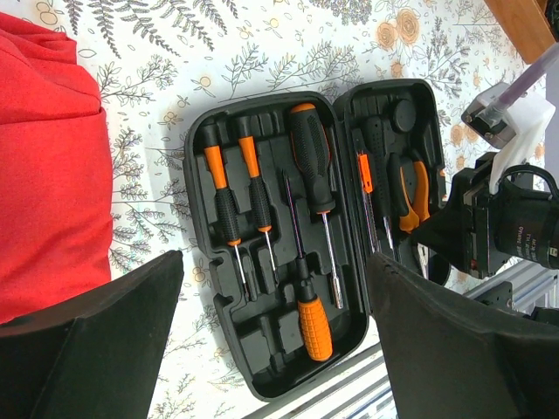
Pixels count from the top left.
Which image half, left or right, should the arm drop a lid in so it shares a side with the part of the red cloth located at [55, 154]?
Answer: Left
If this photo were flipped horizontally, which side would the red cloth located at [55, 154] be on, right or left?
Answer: Right
